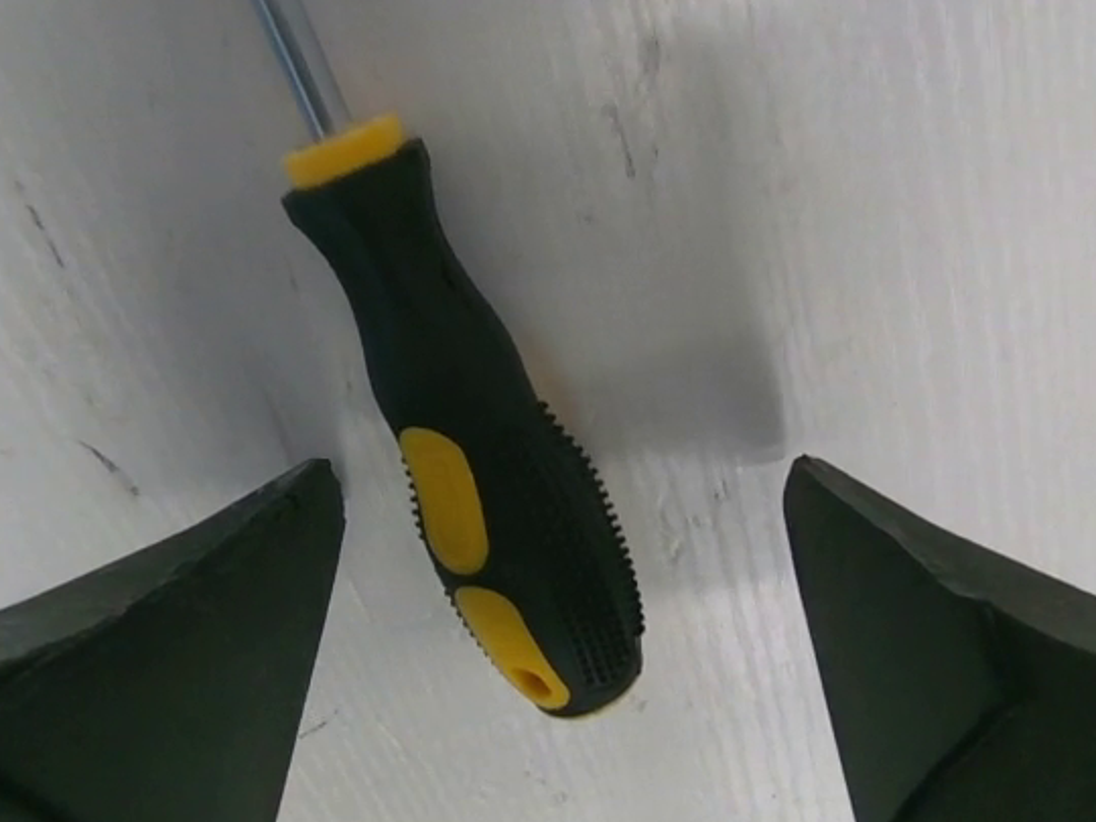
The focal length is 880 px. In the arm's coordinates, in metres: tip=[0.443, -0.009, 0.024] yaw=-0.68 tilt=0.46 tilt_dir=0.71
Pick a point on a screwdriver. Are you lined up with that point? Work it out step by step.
Screwdriver: pixel (516, 512)
Going straight down, the gripper lands at: (566, 473)
Error right in the picture ≈ -0.009 m
Error up in the picture ≈ 0.006 m (measured in the arm's xy plane; from this camera angle, the point appears below the landing spot)
Picture right, in the arm's axes = (cos(yaw), sin(yaw)) = (cos(-0.68), sin(-0.68)) = (0.778, -0.629)
Picture up, in the arm's axes = (-sin(yaw), cos(yaw)) = (0.629, 0.778)
Move = error right * picture right + error up * picture up = -0.009 * (0.778, -0.629) + 0.006 * (0.629, 0.778) = (-0.003, 0.010) m
New position = tip + move = (0.443, -0.009) + (-0.003, 0.010) = (0.440, 0.001) m
Distance to move = sqrt((-0.003)^2 + 0.010^2) = 0.010 m
Lined up (within 0.02 m)? 0.010 < 0.02, so yes
